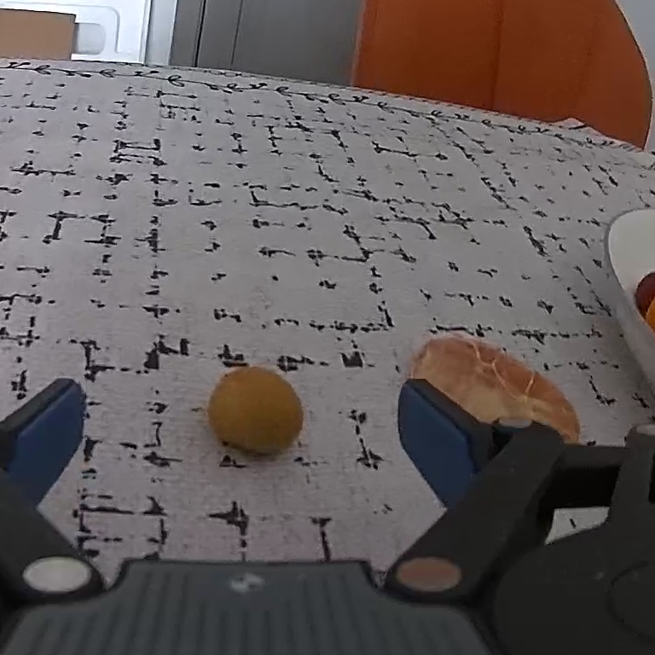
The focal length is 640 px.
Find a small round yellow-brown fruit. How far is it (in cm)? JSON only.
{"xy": [252, 406], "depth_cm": 17.9}
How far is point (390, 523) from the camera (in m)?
0.166
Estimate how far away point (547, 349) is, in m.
0.244
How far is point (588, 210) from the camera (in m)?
0.368
